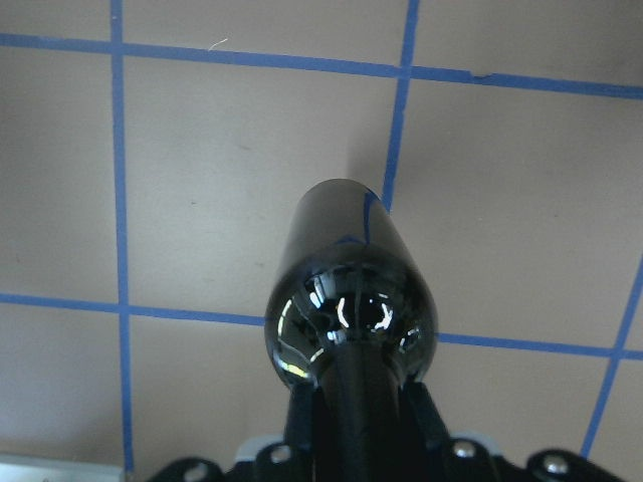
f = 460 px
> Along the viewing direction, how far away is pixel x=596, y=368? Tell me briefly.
Measured from the camera, pixel x=596, y=368 is 45.7cm away.
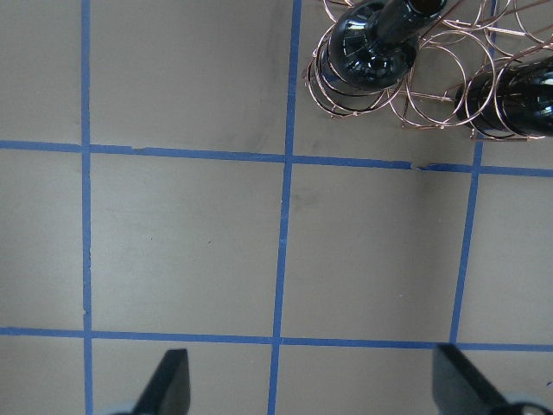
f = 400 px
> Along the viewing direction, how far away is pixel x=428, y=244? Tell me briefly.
Measured from the camera, pixel x=428, y=244 is 51.4cm away.
